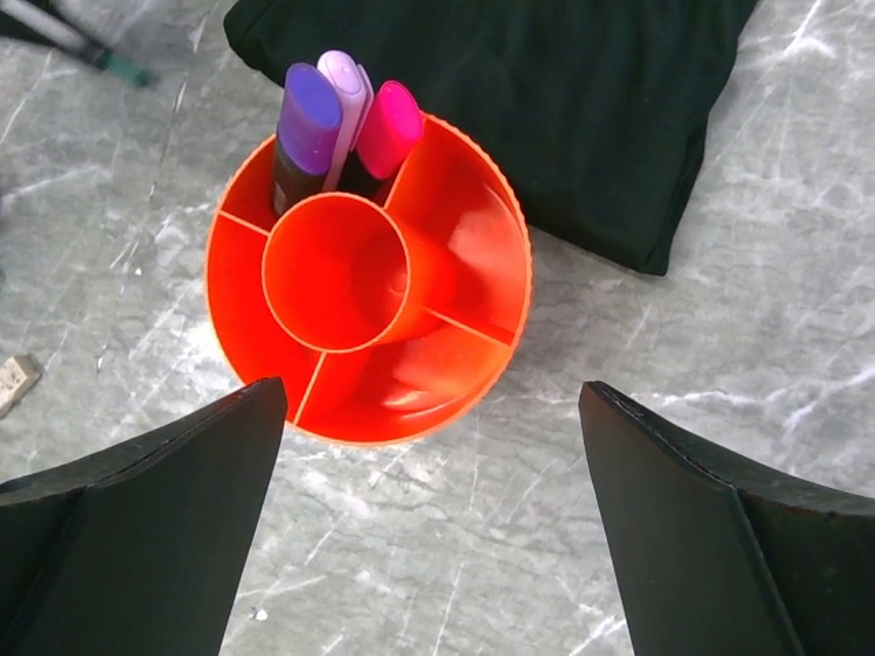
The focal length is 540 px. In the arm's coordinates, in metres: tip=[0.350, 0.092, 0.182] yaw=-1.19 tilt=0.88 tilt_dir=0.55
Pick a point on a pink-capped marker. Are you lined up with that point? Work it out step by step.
Pink-capped marker: at (393, 129)
Where the gripper would land if lowered vertically: (494, 357)
Error right in the picture ≈ -0.028 m
Error up in the picture ≈ 0.093 m
Picture right, in the arm's axes = (cos(yaw), sin(yaw)) = (cos(-1.19), sin(-1.19)) = (0.372, -0.928)
Picture up, in the arm's axes = (-sin(yaw), cos(yaw)) = (0.928, 0.372)
Move = error right × picture right + error up × picture up = -0.028 × (0.372, -0.928) + 0.093 × (0.928, 0.372) = (0.076, 0.061) m
New position = tip + move = (0.350, 0.092) + (0.076, 0.061) = (0.426, 0.153) m
Length of the move = √(0.076² + 0.061²) = 0.097 m
Lined up (within 0.02 m)? 0.097 ≥ 0.02, so no
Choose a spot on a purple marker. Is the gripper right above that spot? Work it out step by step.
Purple marker: at (311, 115)
Where the gripper would land if lowered vertically: (494, 357)
Error right in the picture ≈ -0.045 m
Error up in the picture ≈ 0.088 m
Picture right, in the arm's axes = (cos(yaw), sin(yaw)) = (cos(-1.19), sin(-1.19)) = (0.372, -0.928)
Picture up, in the arm's axes = (-sin(yaw), cos(yaw)) = (0.928, 0.372)
Move = error right × picture right + error up × picture up = -0.045 × (0.372, -0.928) + 0.088 × (0.928, 0.372) = (0.065, 0.074) m
New position = tip + move = (0.350, 0.092) + (0.065, 0.074) = (0.415, 0.166) m
Length of the move = √(0.065² + 0.074²) = 0.098 m
Lined up (within 0.02 m)? 0.098 ≥ 0.02, so no
